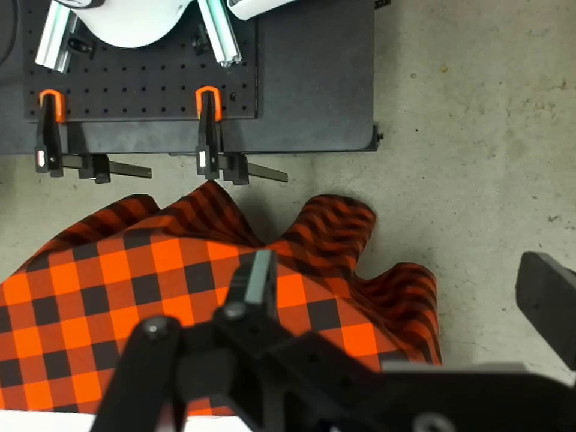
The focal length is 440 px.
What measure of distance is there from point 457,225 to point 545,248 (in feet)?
0.810

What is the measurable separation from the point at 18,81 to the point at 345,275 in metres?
0.512

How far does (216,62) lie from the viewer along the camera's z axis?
532 mm

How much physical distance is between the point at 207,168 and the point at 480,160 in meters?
0.971

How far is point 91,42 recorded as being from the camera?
0.555 meters

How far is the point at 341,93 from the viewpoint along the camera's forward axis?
516 mm

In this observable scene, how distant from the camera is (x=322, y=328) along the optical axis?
584 mm

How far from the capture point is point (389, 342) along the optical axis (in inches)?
22.37

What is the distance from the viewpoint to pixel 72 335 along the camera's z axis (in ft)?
2.175

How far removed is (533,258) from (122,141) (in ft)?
1.741

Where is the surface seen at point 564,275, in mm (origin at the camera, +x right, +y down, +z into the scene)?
(86, 19, 133)

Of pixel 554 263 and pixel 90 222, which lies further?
pixel 90 222

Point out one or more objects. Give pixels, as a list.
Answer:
- towel (18, 421)

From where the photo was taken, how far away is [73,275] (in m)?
0.657

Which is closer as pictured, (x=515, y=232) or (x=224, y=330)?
(x=224, y=330)

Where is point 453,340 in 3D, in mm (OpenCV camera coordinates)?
(486, 366, 1270)

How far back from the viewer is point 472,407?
85mm

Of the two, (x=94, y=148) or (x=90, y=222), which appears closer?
(x=94, y=148)
